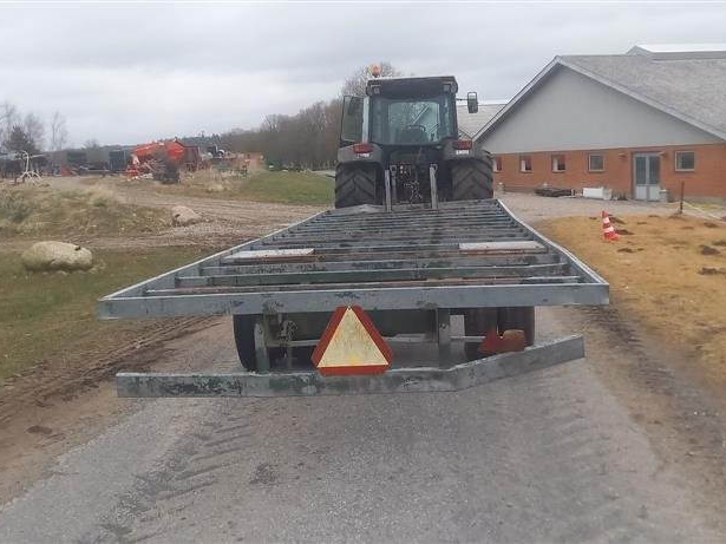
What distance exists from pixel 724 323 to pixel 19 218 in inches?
725

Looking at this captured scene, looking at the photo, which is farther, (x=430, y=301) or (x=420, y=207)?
(x=420, y=207)

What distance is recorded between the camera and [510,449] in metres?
5.05

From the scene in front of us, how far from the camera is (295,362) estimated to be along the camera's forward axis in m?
5.17

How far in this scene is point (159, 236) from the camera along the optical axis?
20.3m

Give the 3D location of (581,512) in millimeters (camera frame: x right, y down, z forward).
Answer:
(1061, 1170, 4124)

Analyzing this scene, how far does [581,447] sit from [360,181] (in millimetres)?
7251

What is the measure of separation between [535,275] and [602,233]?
1313 cm

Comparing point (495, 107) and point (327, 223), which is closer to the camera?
point (327, 223)

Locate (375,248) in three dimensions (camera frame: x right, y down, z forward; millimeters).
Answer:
(90, -164, 5875)

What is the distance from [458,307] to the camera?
4.27 m

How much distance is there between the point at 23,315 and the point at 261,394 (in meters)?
8.35

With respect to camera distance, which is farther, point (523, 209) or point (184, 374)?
point (523, 209)

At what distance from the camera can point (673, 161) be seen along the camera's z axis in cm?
3088

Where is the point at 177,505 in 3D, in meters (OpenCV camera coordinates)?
(-0.97, 1.23, 4.46)

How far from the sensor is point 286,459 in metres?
5.06

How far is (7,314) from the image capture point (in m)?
11.9

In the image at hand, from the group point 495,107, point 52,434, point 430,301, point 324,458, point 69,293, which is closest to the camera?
point 430,301

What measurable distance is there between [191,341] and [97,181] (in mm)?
31786

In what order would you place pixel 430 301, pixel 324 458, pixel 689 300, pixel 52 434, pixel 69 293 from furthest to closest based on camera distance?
pixel 69 293 → pixel 689 300 → pixel 52 434 → pixel 324 458 → pixel 430 301

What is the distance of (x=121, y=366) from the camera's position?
26.3 feet

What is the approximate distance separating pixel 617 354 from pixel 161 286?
4159 millimetres

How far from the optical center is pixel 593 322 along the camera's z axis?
878 cm
